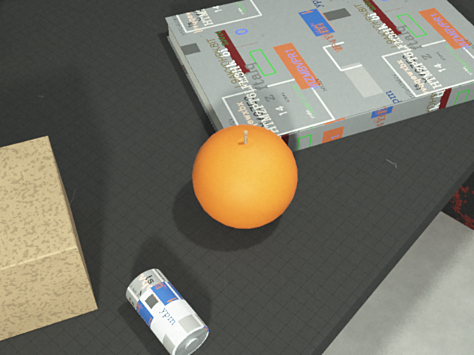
- i need the depth for the battery near column 167, row 313
No need to be exact.
- 365 millimeters
- If I'm looking through this camera, how far away is the surface at column 378, row 29? No need to be exact.
- 548 millimeters
- What depth would a depth sensor at the camera report for the surface at column 408, row 222? No need to be exact.
- 439 millimeters
- Check whether the surface at column 446, row 85 lies at a greater depth than the surface at column 281, row 195. (yes/no)
- Yes
